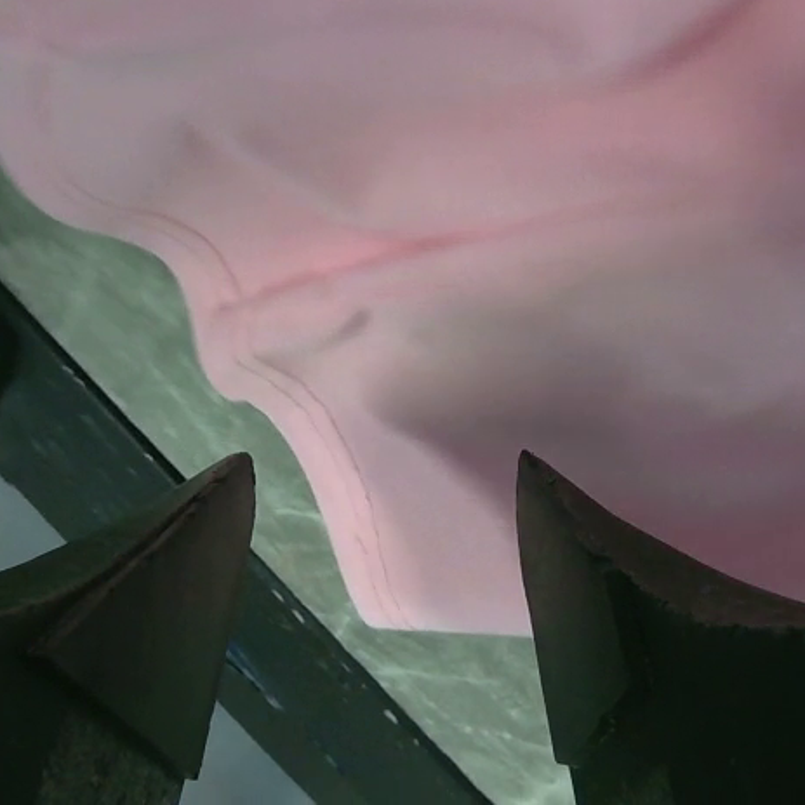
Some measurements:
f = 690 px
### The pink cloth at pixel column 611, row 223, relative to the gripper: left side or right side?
right

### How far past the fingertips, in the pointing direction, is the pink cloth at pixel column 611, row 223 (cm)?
2.3 cm

